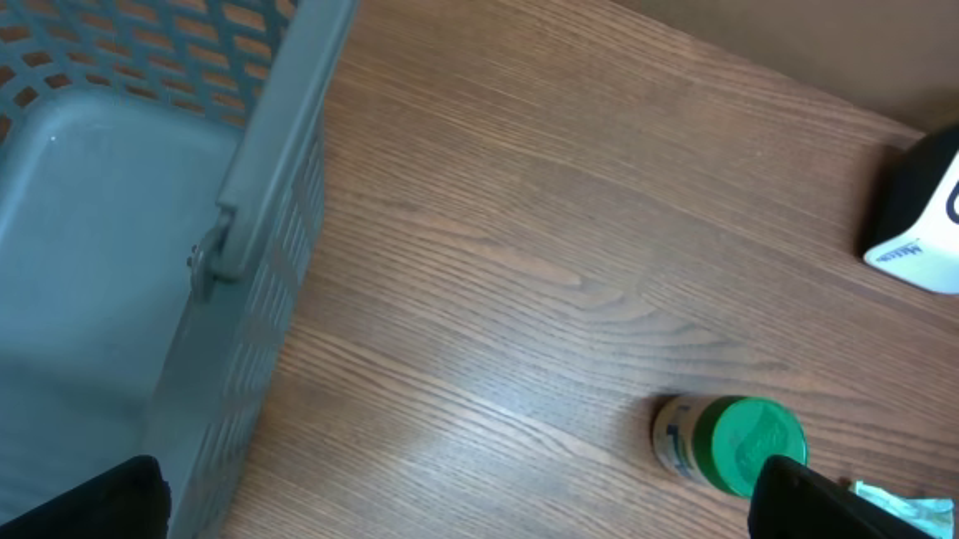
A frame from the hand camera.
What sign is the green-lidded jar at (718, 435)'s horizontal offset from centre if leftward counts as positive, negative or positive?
negative
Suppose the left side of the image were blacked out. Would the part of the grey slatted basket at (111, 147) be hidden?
yes
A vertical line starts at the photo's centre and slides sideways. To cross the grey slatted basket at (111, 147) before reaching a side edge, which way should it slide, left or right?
left
